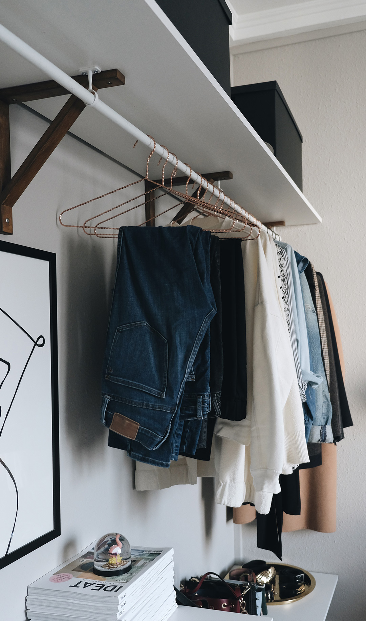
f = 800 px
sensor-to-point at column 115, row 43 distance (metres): 1.47
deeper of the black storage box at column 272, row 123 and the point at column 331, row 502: point at column 331, row 502
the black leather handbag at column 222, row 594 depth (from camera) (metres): 2.19
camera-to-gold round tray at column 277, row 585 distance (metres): 2.59
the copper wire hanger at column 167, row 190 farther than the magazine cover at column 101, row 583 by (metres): 0.38
